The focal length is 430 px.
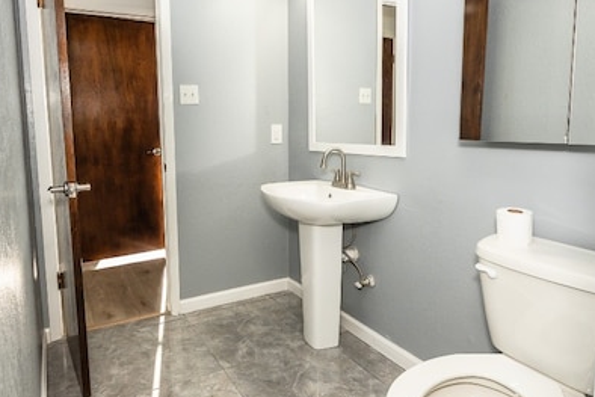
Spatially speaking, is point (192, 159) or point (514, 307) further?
point (192, 159)

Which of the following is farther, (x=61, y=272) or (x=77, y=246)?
(x=61, y=272)

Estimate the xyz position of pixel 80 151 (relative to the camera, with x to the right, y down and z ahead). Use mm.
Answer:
(-1750, -378, 3241)

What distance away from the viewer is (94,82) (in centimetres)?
321

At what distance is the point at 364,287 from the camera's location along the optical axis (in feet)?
7.17

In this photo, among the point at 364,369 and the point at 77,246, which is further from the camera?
the point at 364,369

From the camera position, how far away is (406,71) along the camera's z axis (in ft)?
5.92

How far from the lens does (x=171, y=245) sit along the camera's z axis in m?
2.38

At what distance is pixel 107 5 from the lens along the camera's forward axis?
3147 mm

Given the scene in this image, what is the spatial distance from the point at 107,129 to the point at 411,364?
2.78 m

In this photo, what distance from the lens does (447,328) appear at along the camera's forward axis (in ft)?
5.90

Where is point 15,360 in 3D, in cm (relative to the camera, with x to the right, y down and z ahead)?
(-57, 33, 82)

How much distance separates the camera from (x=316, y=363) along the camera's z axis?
2.02 meters

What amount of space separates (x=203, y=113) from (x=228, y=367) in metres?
1.32

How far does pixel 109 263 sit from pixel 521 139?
3.07 metres

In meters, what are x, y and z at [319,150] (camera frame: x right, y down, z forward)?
(0.11, -0.27, 2.39)

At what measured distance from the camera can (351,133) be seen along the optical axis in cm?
216

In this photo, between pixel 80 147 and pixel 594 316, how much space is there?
130 inches

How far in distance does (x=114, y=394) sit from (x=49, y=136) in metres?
1.22

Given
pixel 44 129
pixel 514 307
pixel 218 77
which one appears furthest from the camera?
pixel 218 77

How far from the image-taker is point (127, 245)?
358cm

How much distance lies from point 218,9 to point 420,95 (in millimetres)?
1246

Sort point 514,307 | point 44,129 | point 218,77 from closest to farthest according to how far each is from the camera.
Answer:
point 514,307, point 44,129, point 218,77
